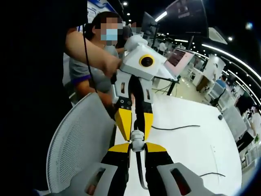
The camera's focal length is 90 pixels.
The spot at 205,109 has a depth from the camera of 63.8 cm.
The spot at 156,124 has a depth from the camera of 41.3 cm.
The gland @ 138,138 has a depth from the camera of 11.3 cm.
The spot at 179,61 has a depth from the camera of 53.3 cm.
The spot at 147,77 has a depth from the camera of 17.4 cm.
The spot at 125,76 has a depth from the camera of 16.2 cm.
